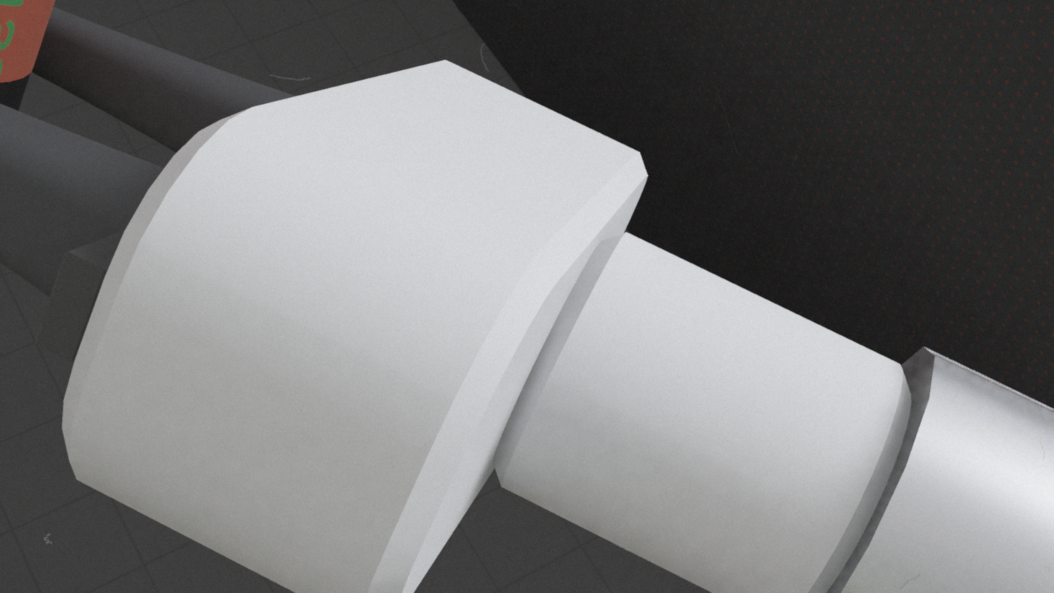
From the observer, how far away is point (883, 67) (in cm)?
80.2

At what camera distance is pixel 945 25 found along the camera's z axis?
2.441ft

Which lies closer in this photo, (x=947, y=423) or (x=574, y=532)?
(x=947, y=423)

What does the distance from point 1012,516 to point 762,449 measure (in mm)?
36

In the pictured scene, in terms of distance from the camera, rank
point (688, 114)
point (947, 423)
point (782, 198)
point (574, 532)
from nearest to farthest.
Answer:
point (947, 423) → point (574, 532) → point (782, 198) → point (688, 114)

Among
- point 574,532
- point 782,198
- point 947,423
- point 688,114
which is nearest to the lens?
point 947,423

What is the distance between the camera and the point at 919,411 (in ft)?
0.682

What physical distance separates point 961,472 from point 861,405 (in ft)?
0.056

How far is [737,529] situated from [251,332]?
0.082 meters

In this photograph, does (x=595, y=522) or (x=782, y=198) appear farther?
(x=782, y=198)

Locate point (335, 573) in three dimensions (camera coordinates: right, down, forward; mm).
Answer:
(-23, 33, 170)

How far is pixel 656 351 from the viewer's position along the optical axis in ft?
0.680

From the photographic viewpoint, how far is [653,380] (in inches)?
8.12

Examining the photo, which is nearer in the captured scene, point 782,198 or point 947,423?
point 947,423

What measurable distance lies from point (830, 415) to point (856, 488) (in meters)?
0.011

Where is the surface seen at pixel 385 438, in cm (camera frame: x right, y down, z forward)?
(-1.6, 1.6, 16.2)

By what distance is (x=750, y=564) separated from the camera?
20.9cm

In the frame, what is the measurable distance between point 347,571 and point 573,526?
437mm

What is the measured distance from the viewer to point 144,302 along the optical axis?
6.49 inches

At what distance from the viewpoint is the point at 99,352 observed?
0.549 feet

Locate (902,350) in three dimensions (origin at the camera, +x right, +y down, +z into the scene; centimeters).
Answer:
(23.9, 3.4, 90.0)

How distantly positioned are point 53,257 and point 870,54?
684 millimetres

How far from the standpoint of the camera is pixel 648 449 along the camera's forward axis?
0.206 meters
